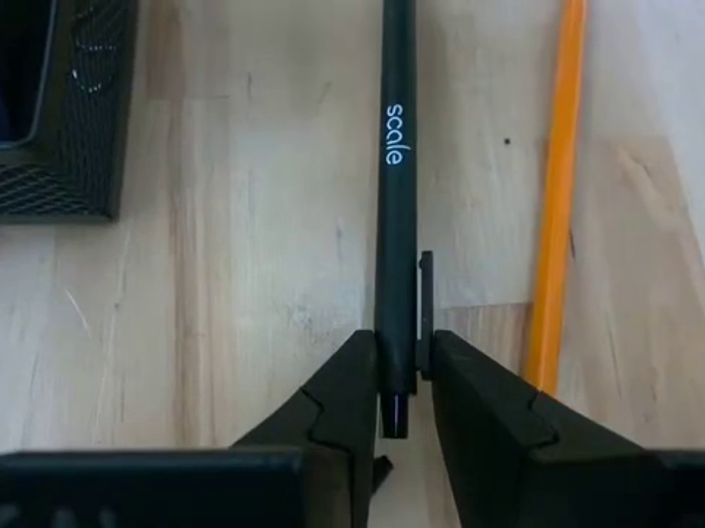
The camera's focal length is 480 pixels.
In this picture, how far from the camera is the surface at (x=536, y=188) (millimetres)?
136 millimetres
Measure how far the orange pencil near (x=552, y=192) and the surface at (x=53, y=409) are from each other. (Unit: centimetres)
14 centimetres
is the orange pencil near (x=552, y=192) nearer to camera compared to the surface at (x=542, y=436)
no
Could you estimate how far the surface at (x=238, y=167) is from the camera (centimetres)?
13 centimetres
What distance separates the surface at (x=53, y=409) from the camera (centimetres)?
11 centimetres
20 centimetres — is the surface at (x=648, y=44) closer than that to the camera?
yes
